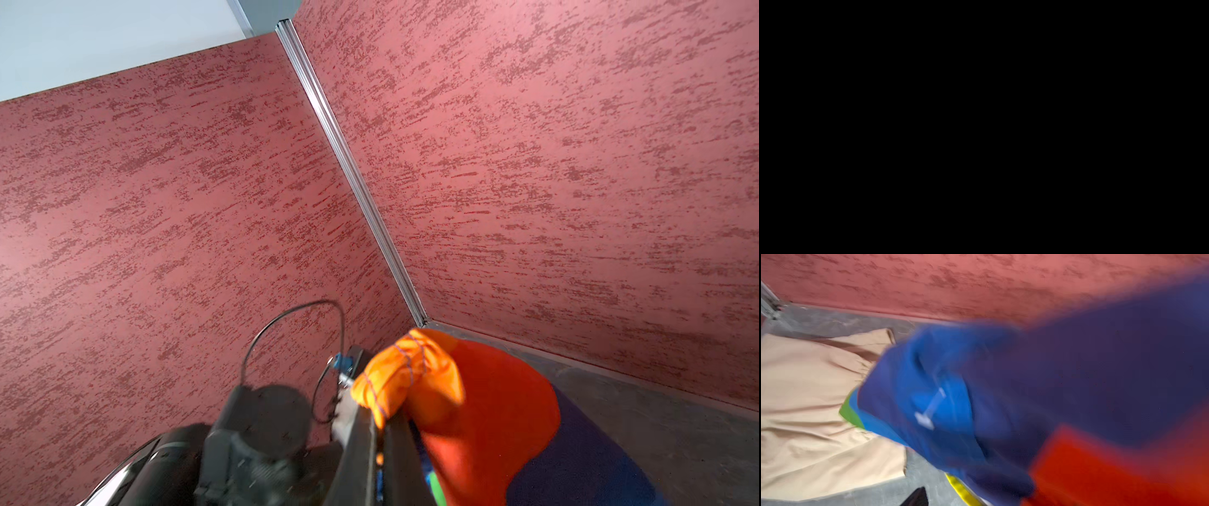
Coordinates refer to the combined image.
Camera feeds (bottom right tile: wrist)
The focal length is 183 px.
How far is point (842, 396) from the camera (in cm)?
35.5
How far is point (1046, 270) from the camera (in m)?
0.435
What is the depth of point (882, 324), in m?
0.489
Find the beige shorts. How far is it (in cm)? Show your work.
Position in the image: (798, 414)
Edge pixels: (818, 341), (824, 497)
Apparent size = √((824 - 818)² + (497 - 341)²) = 156 px
True size ≈ 27.9 cm
Depth = focal length · true size / apparent size = 183 · 27.9 / 156 = 32.7 cm
